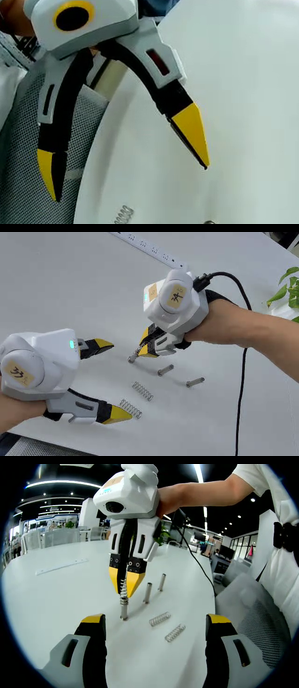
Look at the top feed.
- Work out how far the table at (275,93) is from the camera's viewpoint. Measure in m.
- ~0.193 m.
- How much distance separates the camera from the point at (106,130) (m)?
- ~0.268 m.
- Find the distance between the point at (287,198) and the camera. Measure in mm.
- ~126 mm.
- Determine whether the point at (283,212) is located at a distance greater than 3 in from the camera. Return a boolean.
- True
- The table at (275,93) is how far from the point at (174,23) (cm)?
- ~26.5 cm.
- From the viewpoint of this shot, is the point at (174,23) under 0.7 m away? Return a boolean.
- True
